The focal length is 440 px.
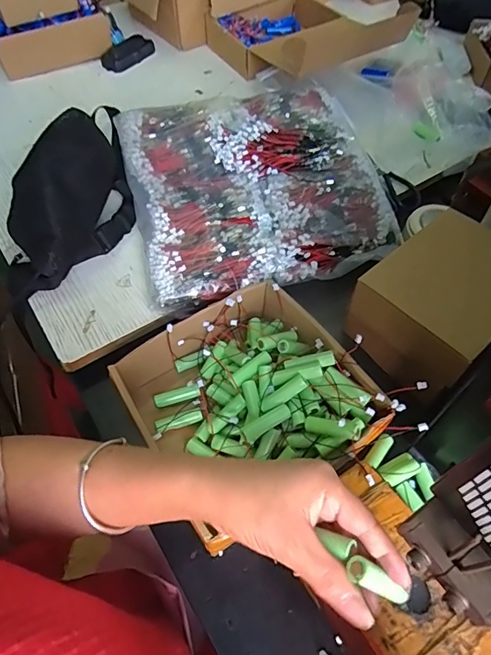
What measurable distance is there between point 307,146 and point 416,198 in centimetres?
18.6

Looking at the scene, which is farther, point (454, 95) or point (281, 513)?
point (454, 95)

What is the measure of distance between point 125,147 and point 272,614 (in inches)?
22.90

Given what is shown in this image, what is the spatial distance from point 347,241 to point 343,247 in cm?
1.5

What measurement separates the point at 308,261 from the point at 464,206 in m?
0.202

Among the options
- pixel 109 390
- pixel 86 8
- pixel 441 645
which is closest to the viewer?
pixel 441 645

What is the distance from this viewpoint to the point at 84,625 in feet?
0.759

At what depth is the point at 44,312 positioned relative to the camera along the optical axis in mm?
513

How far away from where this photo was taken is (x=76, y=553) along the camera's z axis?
1.473 ft

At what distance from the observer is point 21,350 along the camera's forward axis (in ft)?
2.098

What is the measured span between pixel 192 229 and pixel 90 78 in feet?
1.728

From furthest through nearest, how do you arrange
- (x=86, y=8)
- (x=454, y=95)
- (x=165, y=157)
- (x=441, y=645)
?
(x=86, y=8) > (x=454, y=95) > (x=165, y=157) > (x=441, y=645)

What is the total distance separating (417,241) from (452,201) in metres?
0.102

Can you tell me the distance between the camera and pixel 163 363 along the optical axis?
48.3 centimetres

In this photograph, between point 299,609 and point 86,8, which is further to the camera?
point 86,8

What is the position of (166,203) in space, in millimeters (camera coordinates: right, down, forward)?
(-96, -151, 536)

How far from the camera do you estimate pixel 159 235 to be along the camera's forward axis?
51.1cm

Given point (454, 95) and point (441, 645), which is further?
point (454, 95)

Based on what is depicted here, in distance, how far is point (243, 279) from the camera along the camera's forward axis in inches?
19.66

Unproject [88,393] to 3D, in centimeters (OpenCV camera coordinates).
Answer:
(-17.2, 7.3, 48.5)

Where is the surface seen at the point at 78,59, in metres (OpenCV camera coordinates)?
(-0.314, -0.503, 0.828)

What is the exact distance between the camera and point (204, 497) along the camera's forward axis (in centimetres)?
26.4

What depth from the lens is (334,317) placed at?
55.2 centimetres
